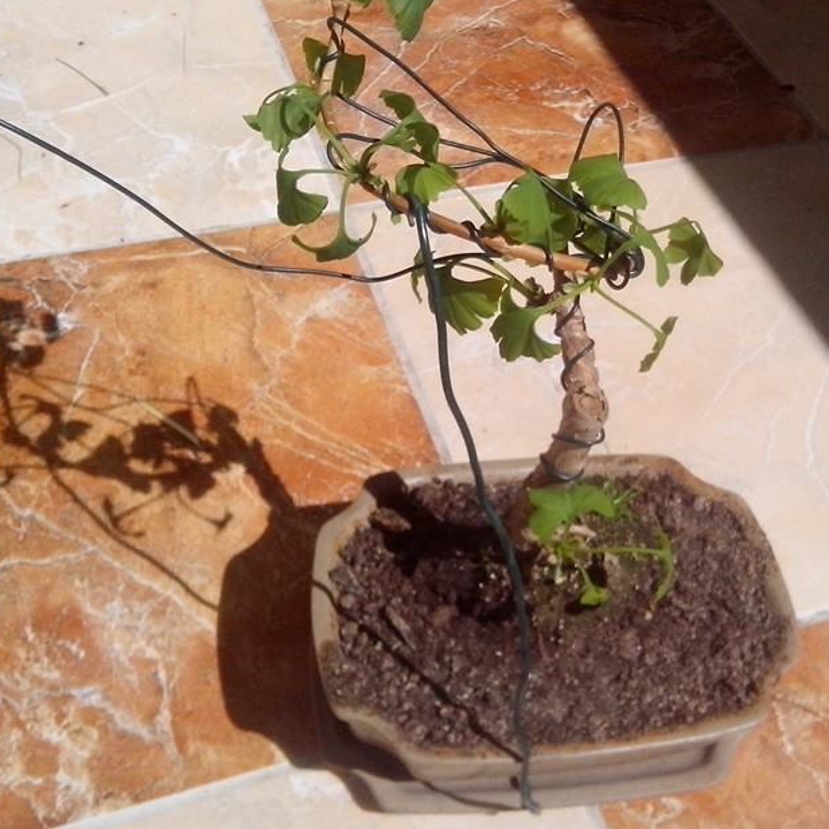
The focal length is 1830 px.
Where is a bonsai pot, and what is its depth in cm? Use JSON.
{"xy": [549, 763], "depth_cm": 80.2}
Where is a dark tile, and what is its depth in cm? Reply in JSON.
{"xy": [567, 42], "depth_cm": 122.7}
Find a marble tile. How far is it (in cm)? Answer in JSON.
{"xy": [809, 385], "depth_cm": 103.1}
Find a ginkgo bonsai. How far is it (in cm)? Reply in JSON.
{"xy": [505, 238], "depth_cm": 74.0}
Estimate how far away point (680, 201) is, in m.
1.12
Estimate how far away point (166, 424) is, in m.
0.98
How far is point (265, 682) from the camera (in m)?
0.90
